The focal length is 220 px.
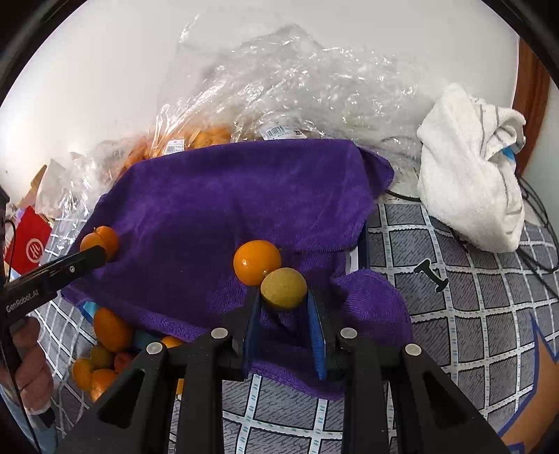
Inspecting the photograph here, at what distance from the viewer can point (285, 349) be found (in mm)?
95

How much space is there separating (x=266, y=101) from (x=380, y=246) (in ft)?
0.811

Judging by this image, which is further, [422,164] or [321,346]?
[422,164]

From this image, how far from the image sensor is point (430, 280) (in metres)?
0.130

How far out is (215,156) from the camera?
0.241m

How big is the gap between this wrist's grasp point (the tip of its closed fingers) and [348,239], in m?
0.058

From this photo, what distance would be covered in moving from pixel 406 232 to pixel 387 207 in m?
0.033

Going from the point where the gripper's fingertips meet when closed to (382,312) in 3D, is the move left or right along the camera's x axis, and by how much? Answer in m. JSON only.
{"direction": "right", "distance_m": 0.048}

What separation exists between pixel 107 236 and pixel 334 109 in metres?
0.331

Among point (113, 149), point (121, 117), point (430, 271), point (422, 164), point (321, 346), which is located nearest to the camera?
point (321, 346)

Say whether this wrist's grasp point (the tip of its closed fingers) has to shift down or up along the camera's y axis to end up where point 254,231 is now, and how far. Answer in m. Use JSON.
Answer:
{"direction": "up", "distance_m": 0.042}

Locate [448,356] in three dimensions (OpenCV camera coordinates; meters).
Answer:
(0.106, 0.076, 0.091)

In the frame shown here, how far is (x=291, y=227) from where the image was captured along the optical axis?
0.597 feet

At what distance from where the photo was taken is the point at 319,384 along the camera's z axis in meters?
0.093

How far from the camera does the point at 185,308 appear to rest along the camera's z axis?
147 mm

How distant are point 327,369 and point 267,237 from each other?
0.128 metres

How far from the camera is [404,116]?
23.4 cm

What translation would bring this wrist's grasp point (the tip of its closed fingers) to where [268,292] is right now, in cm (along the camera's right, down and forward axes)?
(-0.9, -0.7, -1.5)

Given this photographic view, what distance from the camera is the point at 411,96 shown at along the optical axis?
8.45 inches

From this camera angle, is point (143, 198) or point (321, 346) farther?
point (143, 198)

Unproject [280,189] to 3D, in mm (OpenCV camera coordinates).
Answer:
(-3, -49, 216)

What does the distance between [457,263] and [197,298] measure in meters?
0.211

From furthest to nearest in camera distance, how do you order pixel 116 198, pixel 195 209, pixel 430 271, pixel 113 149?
pixel 113 149
pixel 116 198
pixel 195 209
pixel 430 271

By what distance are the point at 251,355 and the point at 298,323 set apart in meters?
0.056

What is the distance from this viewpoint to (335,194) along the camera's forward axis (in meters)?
0.191

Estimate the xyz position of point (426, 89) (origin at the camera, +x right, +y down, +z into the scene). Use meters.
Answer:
(0.221, -0.228, 0.216)

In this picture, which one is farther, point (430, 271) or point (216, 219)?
point (216, 219)
